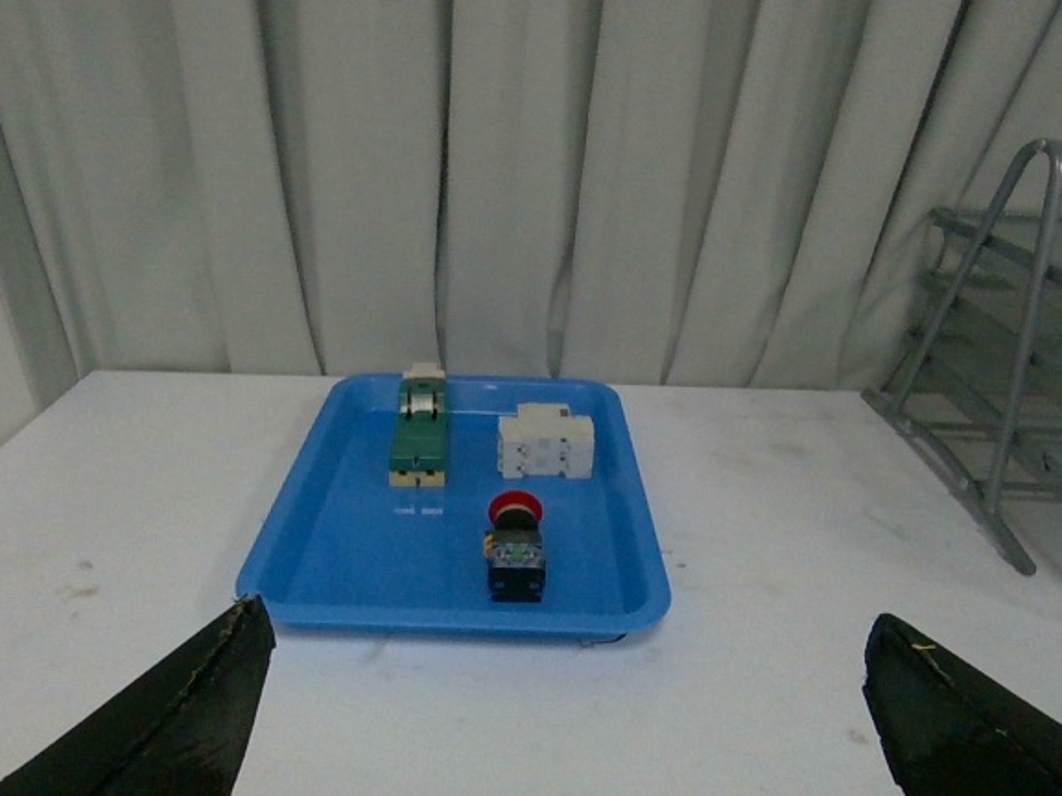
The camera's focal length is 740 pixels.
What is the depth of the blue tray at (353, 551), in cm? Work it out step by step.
Physical span ≈ 26.1 cm
Edges: (277, 497), (647, 513)
Apparent span = √((647 − 277)² + (513 − 497)²) = 370 px
Distance from the camera = focal length × physical span / apparent span = 740 × 26.1 / 370 = 52.2 cm
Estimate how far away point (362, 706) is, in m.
0.40
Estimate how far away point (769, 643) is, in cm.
45.1
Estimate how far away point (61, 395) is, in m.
0.73
